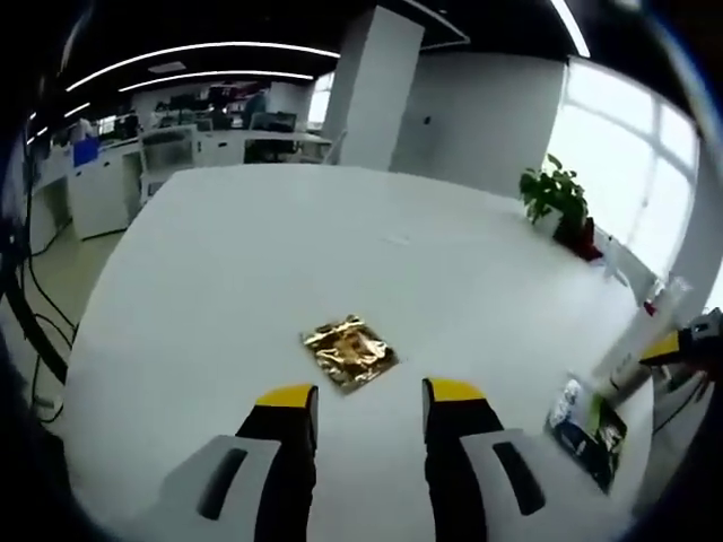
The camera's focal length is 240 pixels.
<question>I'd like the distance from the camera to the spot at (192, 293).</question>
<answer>7.7 inches.</answer>
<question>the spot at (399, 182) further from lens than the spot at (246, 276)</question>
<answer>Yes.</answer>
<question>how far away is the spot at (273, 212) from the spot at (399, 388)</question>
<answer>13.5 inches.</answer>
